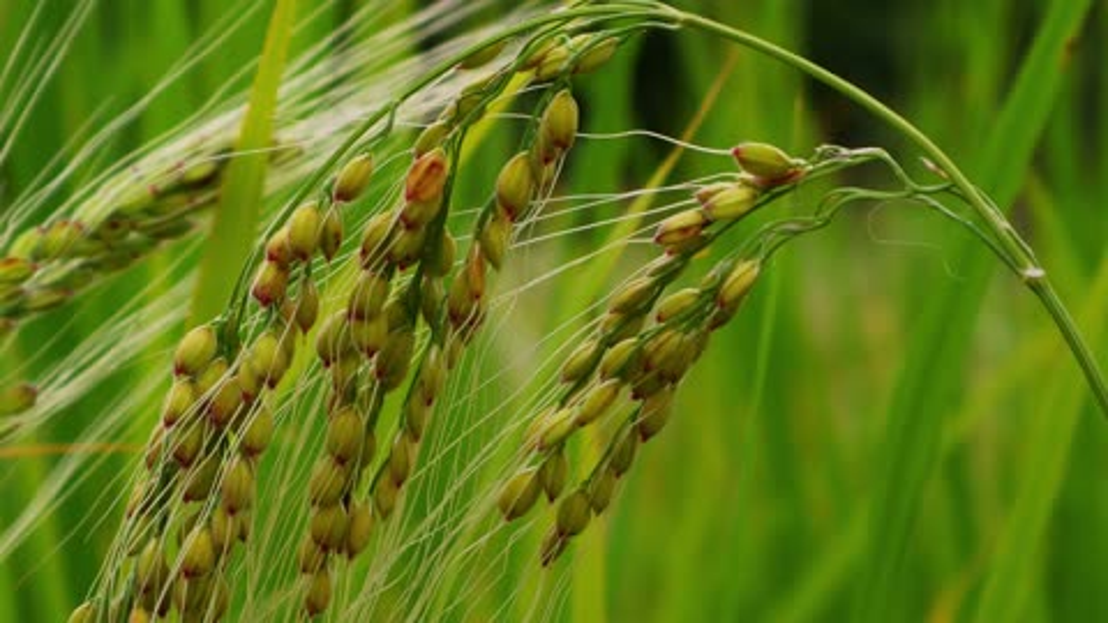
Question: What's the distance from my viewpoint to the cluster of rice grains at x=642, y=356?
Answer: 358 mm, roughly.

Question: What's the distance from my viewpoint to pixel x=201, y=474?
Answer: 357 mm, roughly.

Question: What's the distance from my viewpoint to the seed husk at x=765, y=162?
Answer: 357 mm, roughly.

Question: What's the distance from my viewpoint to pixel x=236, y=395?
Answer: 354 mm, roughly.

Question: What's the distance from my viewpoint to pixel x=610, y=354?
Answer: 359 mm, roughly.

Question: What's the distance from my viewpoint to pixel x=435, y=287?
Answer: 355 mm, roughly.

